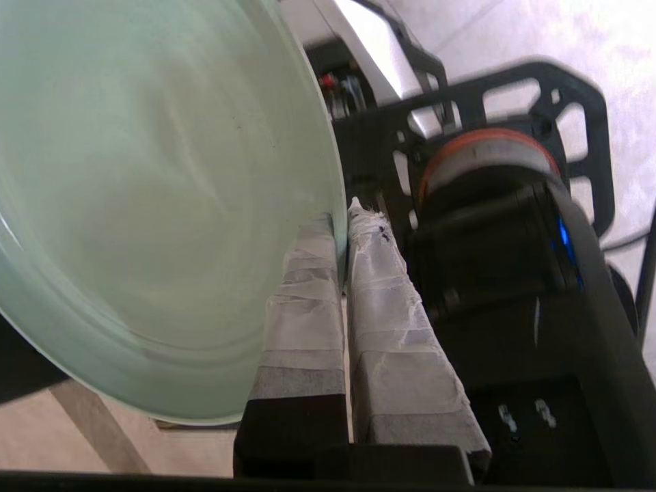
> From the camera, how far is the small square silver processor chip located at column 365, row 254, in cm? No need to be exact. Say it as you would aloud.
No small square silver processor chip visible.
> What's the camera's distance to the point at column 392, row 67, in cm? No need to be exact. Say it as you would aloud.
Eighty-three centimetres.
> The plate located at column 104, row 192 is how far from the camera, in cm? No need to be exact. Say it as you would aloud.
Twenty centimetres.
